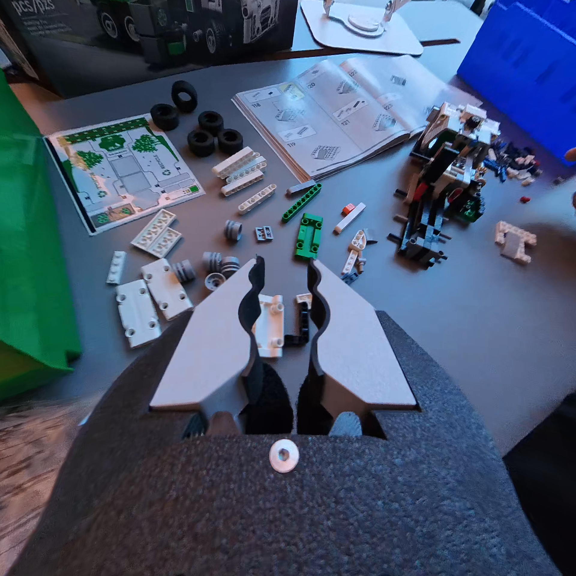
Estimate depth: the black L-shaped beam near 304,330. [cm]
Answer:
21.8
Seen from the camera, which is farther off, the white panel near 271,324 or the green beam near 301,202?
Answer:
green beam
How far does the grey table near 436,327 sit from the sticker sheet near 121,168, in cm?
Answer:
37.6
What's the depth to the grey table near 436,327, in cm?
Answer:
24.7
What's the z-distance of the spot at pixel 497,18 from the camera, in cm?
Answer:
38.2
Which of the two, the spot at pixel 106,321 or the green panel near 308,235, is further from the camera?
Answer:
green panel near 308,235
